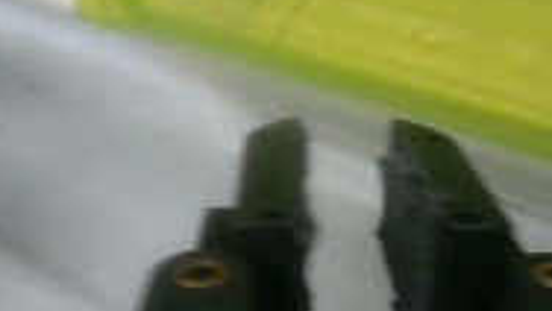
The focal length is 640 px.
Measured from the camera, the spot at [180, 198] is 20.4 centimetres away.
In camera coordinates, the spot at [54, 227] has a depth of 20.9 centimetres.
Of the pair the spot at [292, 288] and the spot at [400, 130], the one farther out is the spot at [400, 130].
